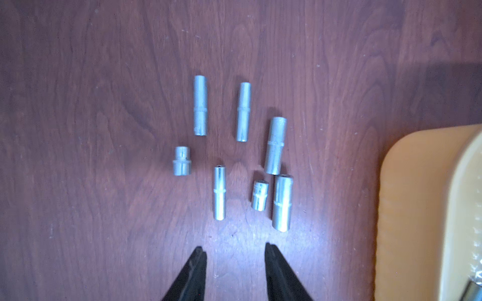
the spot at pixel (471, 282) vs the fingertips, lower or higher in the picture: lower
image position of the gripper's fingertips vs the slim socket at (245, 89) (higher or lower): lower
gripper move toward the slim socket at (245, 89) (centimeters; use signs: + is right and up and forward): (+0.6, +6.7, +9.2)
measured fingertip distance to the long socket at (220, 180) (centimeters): 6.6
